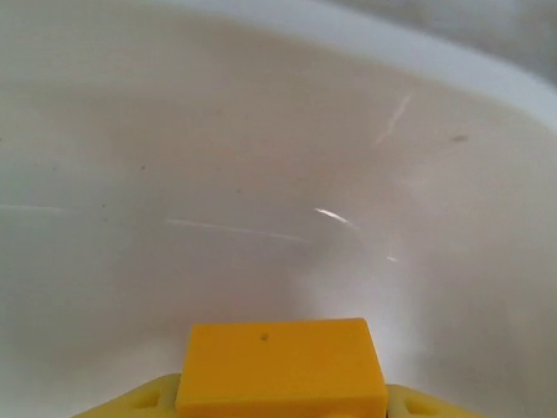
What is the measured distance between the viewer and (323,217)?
0.120 m

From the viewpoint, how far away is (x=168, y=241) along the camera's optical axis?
0.364 feet

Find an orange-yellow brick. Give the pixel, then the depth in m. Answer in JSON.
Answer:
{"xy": [274, 390], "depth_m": 0.071}

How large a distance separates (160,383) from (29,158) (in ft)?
0.173

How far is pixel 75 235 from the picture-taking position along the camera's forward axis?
10.4 cm

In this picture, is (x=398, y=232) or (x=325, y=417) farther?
(x=398, y=232)

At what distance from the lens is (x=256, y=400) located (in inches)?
2.71

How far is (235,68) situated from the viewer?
11.8 cm

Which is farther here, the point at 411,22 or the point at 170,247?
the point at 411,22

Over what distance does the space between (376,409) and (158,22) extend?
0.093 meters

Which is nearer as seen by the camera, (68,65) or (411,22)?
(68,65)

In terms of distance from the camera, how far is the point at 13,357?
0.329 ft

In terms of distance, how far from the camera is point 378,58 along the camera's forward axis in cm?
13.4

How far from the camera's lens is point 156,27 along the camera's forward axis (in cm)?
11.2

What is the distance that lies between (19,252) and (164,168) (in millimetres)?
35

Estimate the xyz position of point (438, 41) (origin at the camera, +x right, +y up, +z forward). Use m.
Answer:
(0.046, 0.048, 0.142)

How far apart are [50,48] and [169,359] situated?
0.238 feet

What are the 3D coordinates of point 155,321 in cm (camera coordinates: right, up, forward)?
(-2.8, -2.6, 11.0)
